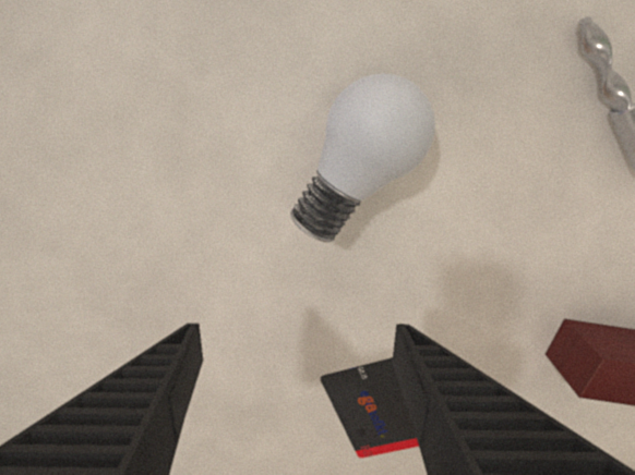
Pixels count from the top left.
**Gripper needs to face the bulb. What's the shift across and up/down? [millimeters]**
right: 26 / up: 56

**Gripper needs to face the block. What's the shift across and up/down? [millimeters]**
right: 157 / down: 57

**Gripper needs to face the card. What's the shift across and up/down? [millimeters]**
right: 53 / down: 132

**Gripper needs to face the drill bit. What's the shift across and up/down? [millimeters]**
right: 136 / up: 79

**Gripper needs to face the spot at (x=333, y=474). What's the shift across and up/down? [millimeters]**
right: 30 / down: 206

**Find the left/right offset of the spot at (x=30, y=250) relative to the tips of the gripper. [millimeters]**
left: 159

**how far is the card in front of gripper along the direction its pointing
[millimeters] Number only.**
92

